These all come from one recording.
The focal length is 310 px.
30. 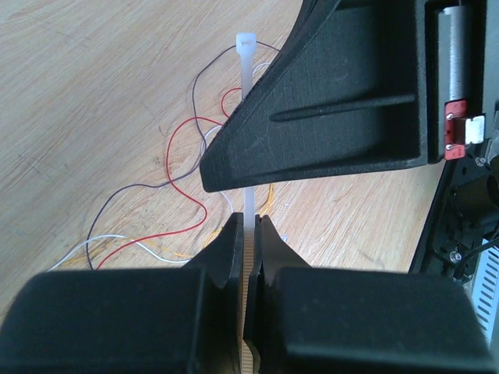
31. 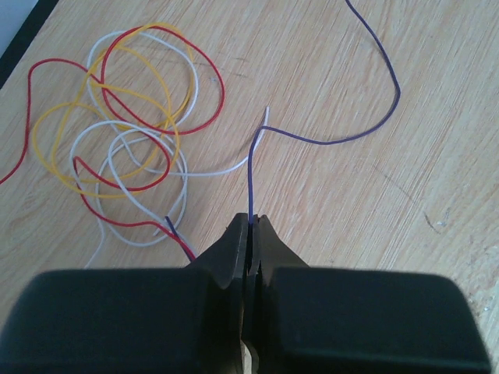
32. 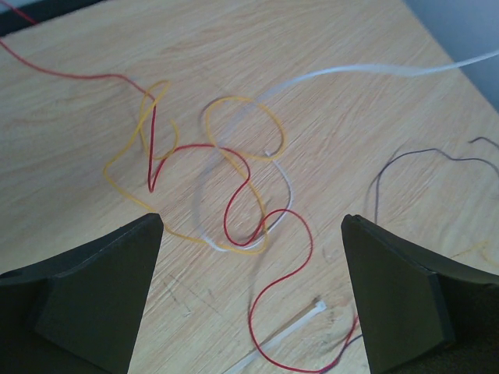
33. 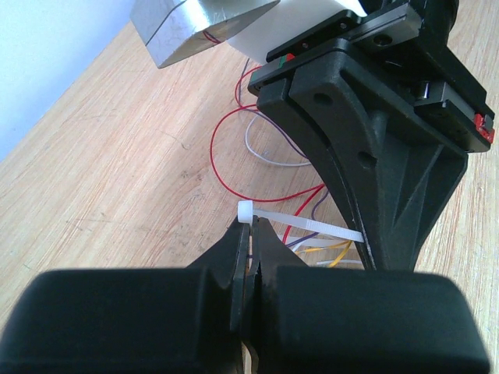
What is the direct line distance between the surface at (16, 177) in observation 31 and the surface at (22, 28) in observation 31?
6 inches
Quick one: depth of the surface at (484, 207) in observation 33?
9 inches
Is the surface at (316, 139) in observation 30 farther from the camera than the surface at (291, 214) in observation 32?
No
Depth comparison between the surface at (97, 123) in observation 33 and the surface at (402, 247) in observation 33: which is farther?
The surface at (97, 123) in observation 33
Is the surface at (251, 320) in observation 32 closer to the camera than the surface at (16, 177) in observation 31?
No
